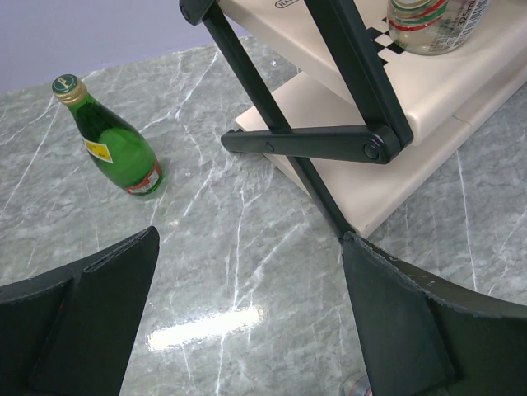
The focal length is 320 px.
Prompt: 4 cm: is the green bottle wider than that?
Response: Yes.

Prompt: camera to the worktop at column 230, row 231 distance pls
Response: Roughly 42.7 cm.

